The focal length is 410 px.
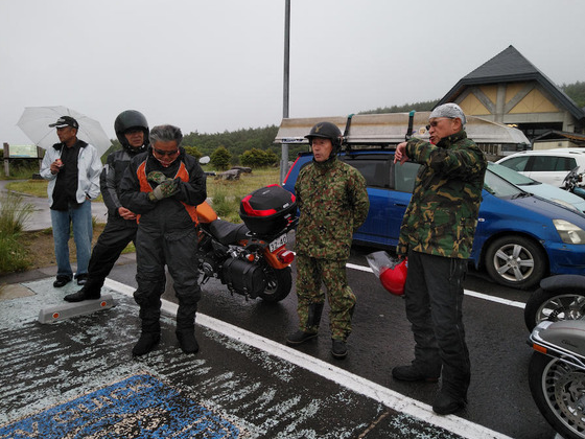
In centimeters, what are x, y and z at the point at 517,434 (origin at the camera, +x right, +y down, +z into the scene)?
(130, 124, 235)

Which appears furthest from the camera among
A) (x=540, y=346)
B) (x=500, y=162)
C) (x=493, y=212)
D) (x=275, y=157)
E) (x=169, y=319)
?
(x=275, y=157)

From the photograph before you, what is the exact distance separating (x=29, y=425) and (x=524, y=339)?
3.76 meters

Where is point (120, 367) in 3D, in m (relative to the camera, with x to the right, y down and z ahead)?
(-1.27, 1.10, 3.12)

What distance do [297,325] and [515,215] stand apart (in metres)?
3.04

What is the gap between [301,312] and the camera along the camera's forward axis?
3.50m

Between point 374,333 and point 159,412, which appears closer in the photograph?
point 159,412

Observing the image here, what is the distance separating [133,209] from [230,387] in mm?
1511

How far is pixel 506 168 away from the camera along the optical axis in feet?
22.0

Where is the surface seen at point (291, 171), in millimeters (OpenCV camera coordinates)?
(-4, -754, 6519)

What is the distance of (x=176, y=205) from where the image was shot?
10.8 ft

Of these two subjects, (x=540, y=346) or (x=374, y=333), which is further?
(x=374, y=333)

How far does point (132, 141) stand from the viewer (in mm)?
4008

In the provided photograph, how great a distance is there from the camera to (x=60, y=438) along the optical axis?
233cm

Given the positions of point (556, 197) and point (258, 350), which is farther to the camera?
point (556, 197)

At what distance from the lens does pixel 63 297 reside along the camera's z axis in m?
4.64

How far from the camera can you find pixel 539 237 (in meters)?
4.74

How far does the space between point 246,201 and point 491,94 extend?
25250 millimetres

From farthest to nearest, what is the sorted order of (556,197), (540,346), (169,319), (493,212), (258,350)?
(556,197)
(493,212)
(169,319)
(258,350)
(540,346)

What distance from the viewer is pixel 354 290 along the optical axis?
4986 millimetres

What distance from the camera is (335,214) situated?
316cm

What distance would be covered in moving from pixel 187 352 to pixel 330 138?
2.04m

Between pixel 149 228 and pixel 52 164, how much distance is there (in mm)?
2186
